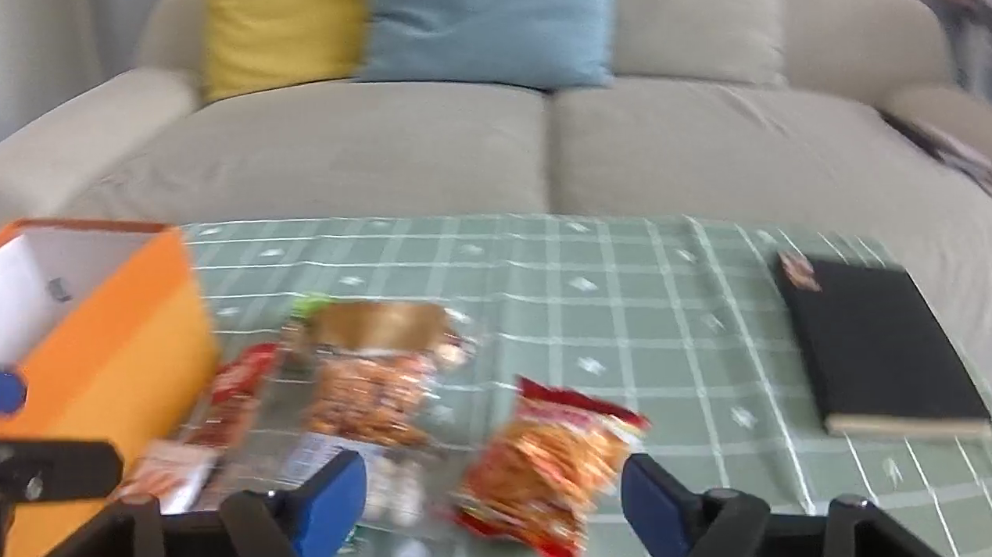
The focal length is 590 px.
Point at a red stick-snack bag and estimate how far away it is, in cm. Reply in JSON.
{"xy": [532, 487], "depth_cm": 25.9}
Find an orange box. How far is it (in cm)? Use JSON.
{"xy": [94, 310], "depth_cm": 26.0}
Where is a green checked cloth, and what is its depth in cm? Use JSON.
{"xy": [662, 317], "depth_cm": 42.1}
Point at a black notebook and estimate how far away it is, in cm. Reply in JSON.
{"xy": [884, 366], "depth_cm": 34.7}
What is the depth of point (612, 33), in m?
0.920
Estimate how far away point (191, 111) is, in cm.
104.2
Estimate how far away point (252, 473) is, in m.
0.282
